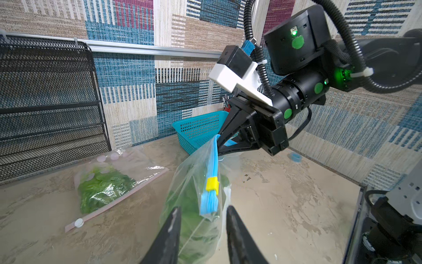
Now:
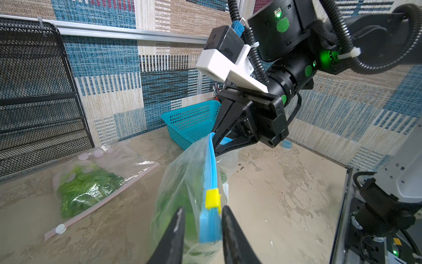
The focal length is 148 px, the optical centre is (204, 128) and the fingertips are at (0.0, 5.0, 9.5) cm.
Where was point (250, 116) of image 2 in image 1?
[253, 125]
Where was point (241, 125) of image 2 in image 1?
[245, 131]
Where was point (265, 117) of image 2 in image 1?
[266, 127]
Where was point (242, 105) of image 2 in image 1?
[246, 114]
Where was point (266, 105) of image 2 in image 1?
[267, 117]
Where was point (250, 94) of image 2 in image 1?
[257, 104]
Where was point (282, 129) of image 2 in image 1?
[281, 140]
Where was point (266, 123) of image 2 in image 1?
[267, 133]
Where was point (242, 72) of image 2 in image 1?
[249, 86]
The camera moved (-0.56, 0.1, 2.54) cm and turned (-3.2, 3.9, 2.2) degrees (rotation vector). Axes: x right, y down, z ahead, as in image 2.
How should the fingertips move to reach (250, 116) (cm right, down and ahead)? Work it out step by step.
In image 1: (253, 125)
Lens distortion: small
Without the rotation = (253, 125) rotated by (3.2, -3.9, -2.2) degrees = (242, 115)
Shift in x = 242 - 250 = -8 px, too small to triangulate
Estimated depth: about 18.9 cm
Right of the camera = (x - centre x) * depth / focal length = (250 - 204) * 18.9 / 148 = 5.9 cm
Down from the camera = (y - centre y) * depth / focal length = (116 - 128) * 18.9 / 148 = -1.5 cm
Offset = (right, down, depth) - fingertips = (5.9, -1.5, 18.9) - (0.0, 5.0, 9.5) = (5.9, -6.5, 9.4) cm
Would closing now pinch that exact spot? no
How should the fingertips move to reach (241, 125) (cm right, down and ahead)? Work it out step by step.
In image 1: (245, 131)
Lens distortion: small
Without the rotation = (245, 131) rotated by (3.2, -3.9, -2.2) degrees = (234, 121)
Shift in x = 234 - 241 = -7 px, too small to triangulate
Estimated depth: about 20.1 cm
Right of the camera = (x - centre x) * depth / focal length = (241 - 204) * 20.1 / 148 = 5.0 cm
Down from the camera = (y - centre y) * depth / focal length = (125 - 128) * 20.1 / 148 = -0.4 cm
Offset = (right, down, depth) - fingertips = (5.0, -0.4, 20.1) - (0.0, 5.0, 9.5) = (5.0, -5.4, 10.6) cm
Would closing now pinch that exact spot? no
